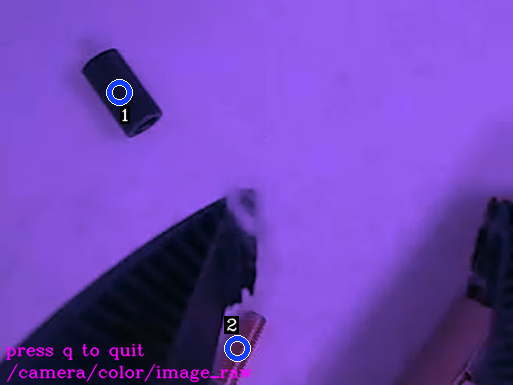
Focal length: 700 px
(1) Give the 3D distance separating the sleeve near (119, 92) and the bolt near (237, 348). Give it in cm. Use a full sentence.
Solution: distance from the sleeve near (119, 92) to the bolt near (237, 348) is roughly 10.6 centimetres
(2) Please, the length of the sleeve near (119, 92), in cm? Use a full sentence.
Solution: Taking its longest dimension, the sleeve near (119, 92) measures about 3.5 centimetres.
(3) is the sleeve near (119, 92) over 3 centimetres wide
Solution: No.
